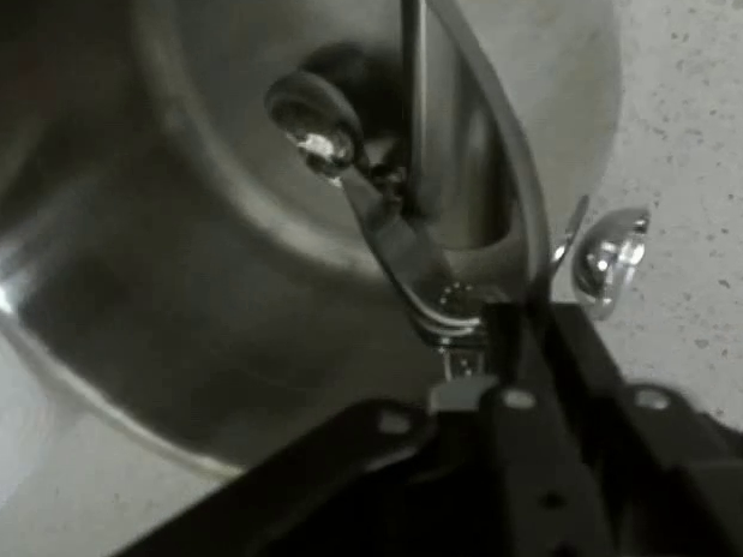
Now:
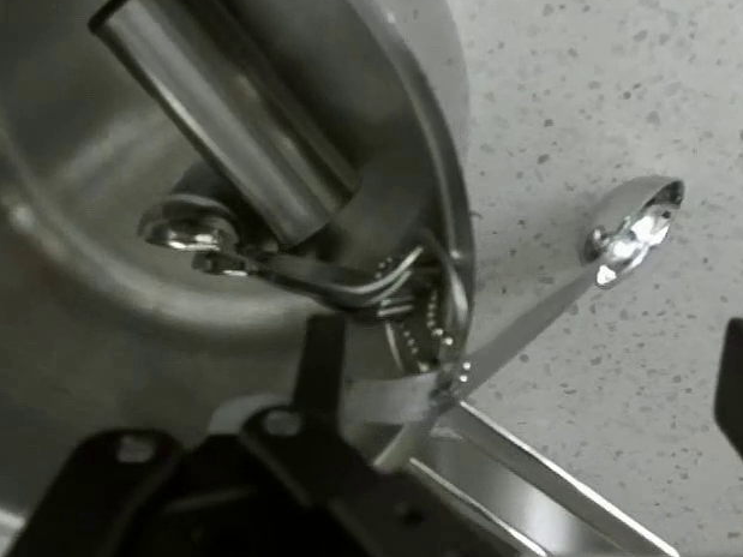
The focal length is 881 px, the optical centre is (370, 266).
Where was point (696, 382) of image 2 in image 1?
out of view
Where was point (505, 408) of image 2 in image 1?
hidden
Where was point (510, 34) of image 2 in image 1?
out of view
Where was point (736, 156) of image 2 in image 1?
out of view
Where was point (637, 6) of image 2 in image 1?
out of view
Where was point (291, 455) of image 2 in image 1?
on the gripper
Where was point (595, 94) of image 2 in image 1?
out of view
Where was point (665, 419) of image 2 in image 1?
out of view
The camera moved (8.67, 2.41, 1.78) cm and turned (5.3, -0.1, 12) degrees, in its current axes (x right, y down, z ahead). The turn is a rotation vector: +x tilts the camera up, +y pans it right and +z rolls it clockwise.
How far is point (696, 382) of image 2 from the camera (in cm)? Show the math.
Match in image 1: out of view, so can't triangulate
Depth by eye ≈ 29.0 cm
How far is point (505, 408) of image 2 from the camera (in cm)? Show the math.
Match in image 1: hidden, so can't triangulate
Depth by eye ≈ 30.7 cm
